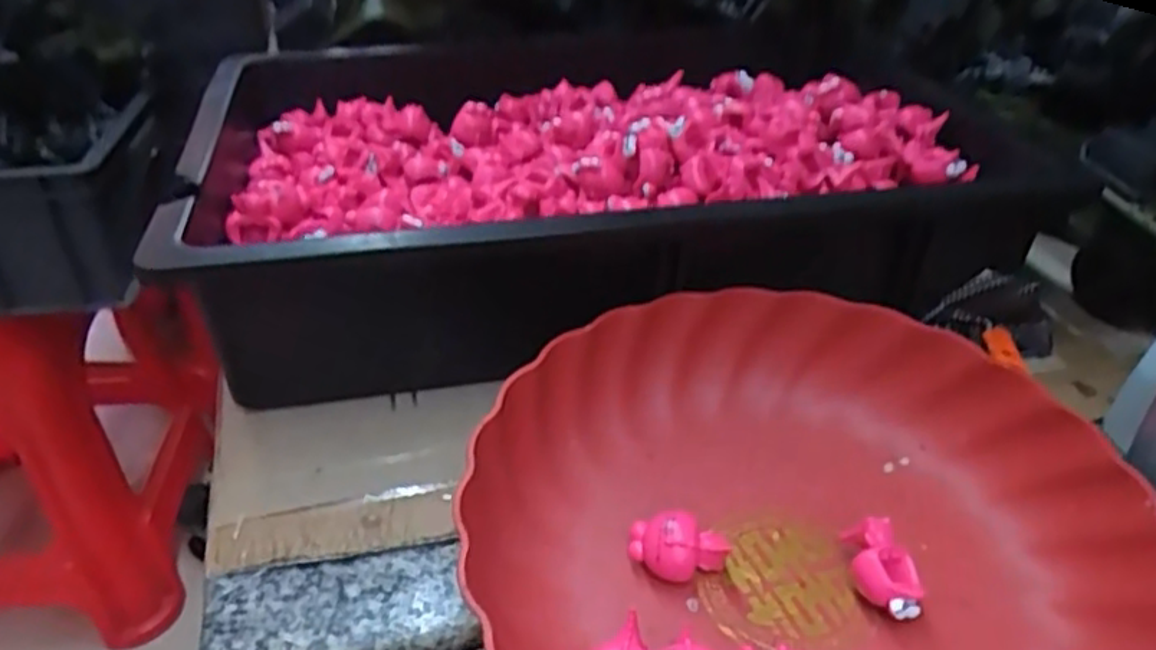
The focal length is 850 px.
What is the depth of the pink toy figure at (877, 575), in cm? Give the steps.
Edges: (865, 517), (905, 621)
Real size ≈ 4.2 cm
Apparent size = √((905 - 865)² + (621 - 517)²) = 111 px
Depth = focal length × real size / apparent size = 850 × 4.2 / 111 = 32.2 cm
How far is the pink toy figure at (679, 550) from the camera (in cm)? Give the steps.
Edges: (627, 547), (731, 547)
Real size ≈ 4.0 cm
Apparent size = 731 - 627 = 104 px
Depth = focal length × real size / apparent size = 850 × 4.0 / 104 = 32.7 cm
